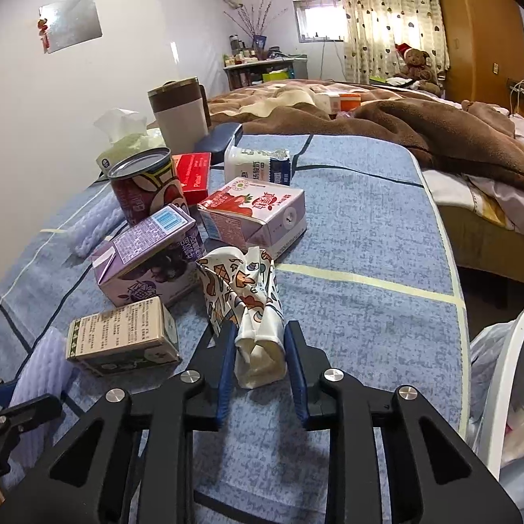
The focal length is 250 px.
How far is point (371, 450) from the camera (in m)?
0.044
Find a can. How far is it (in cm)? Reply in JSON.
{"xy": [145, 182], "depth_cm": 14.5}
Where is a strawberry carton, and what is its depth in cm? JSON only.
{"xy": [248, 213], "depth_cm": 16.5}
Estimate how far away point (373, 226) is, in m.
0.188
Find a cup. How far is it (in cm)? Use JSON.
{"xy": [181, 110], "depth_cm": 31.4}
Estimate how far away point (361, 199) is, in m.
0.216
